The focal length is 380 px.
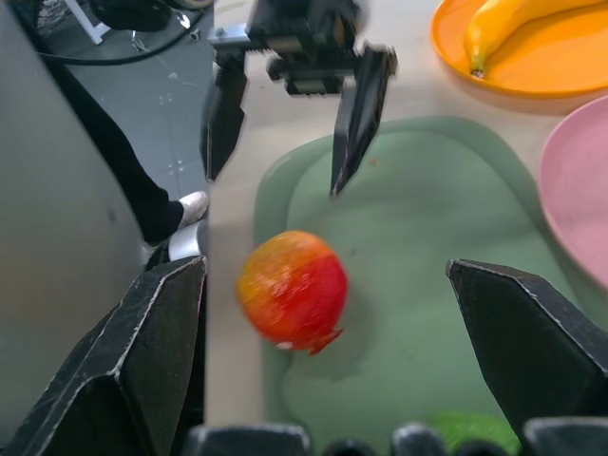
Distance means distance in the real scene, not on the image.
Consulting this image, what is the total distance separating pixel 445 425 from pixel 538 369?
15.2 centimetres

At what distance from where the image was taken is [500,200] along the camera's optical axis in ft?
0.881

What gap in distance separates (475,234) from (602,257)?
72 mm

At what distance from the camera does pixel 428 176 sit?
0.961ft

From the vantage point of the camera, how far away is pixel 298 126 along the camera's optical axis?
13.89 inches

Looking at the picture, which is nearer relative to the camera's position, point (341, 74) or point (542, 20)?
point (341, 74)

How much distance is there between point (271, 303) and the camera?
0.207m

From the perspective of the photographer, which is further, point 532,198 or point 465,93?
point 465,93

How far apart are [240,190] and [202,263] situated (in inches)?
9.24

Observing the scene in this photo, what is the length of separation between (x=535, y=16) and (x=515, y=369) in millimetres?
402

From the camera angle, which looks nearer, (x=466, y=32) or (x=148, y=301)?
(x=148, y=301)

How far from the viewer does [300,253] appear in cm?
20.9

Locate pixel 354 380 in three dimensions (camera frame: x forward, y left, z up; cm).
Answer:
(22.5, -3.3, -9.2)

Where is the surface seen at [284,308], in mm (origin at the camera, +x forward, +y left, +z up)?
(205, 8, -44)

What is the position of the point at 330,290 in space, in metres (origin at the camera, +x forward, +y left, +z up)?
(0.207, -0.017, -0.034)

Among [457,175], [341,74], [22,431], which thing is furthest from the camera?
[457,175]

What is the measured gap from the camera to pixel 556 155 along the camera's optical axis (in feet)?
0.882

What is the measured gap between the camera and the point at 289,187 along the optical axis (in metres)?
0.316

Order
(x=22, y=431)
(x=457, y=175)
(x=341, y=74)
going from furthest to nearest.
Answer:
(x=457, y=175) → (x=341, y=74) → (x=22, y=431)

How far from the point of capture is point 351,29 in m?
0.207

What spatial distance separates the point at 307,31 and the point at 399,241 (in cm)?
15.0

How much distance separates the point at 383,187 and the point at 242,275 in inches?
5.38

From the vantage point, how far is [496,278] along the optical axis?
8.1 centimetres
